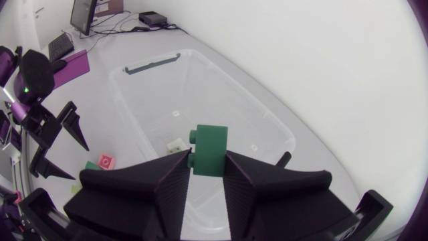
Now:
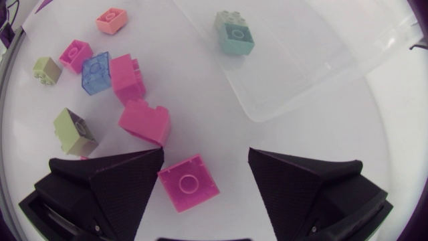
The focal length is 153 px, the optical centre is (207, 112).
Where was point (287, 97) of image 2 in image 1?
[213, 192]
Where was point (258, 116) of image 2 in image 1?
[195, 207]
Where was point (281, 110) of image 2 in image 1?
[208, 200]
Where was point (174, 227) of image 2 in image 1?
out of view
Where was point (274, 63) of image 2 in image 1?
hidden
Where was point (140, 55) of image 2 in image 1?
hidden
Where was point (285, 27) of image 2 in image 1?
hidden
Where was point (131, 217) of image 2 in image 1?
on the gripper
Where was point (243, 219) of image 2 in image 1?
out of view
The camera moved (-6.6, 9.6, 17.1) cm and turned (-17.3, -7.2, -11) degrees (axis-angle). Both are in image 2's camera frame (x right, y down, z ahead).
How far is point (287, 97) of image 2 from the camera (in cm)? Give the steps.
In image 1: (213, 192)
Lens distortion: too large to triangulate
Depth by eye ≈ 16.0 cm
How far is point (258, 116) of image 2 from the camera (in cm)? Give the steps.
In image 1: (195, 207)
Lens distortion: too large to triangulate
Depth by eye ≈ 14.3 cm
